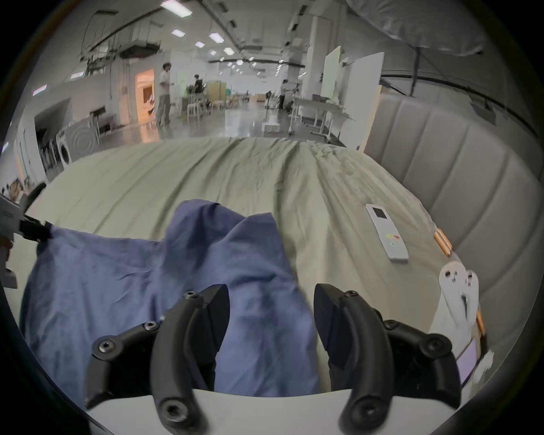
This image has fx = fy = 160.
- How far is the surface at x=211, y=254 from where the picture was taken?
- 20 centimeters.
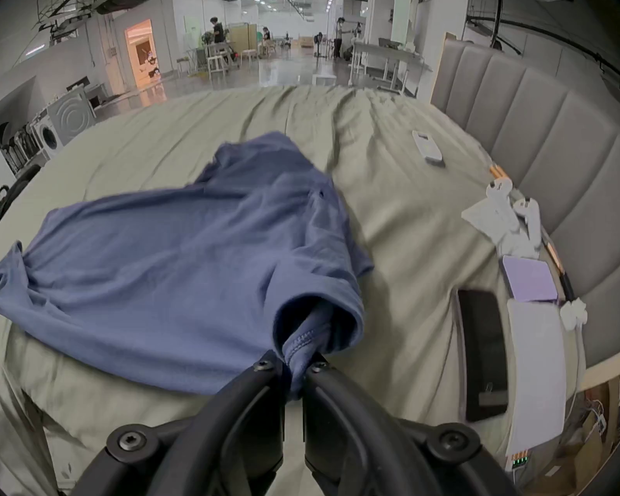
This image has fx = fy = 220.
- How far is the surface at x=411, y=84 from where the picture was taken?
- 259 centimeters.
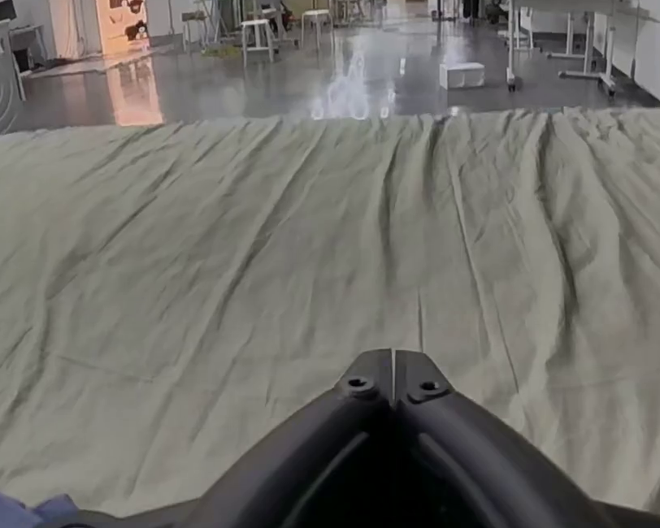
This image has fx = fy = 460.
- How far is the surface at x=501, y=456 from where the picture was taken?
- 7 centimeters.
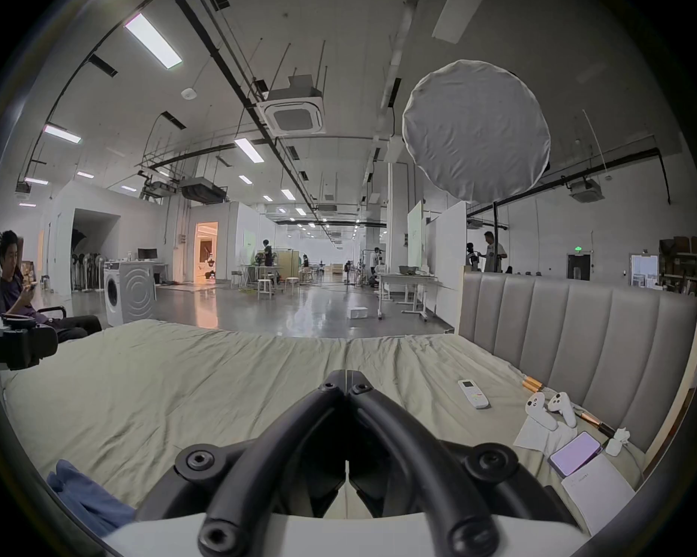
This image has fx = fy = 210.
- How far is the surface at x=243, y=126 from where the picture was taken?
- 387 centimeters.
